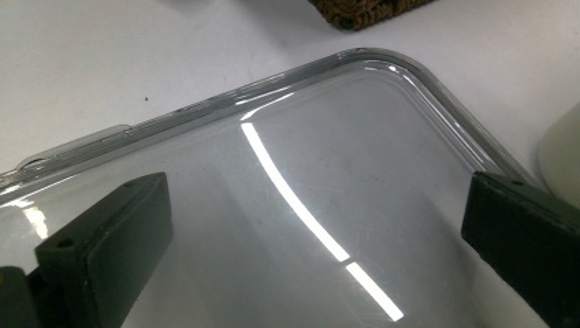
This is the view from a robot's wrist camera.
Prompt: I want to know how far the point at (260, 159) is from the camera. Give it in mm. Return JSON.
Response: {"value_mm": 116}

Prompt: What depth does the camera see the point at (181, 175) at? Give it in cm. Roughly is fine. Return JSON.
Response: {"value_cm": 11}

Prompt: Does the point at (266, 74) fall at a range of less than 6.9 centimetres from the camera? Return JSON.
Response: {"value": false}

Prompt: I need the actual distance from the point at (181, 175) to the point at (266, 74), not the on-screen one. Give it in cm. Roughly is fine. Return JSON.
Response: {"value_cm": 6}

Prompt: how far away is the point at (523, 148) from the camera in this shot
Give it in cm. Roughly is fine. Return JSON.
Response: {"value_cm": 12}

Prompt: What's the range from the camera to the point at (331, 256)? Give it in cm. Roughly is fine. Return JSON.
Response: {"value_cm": 10}

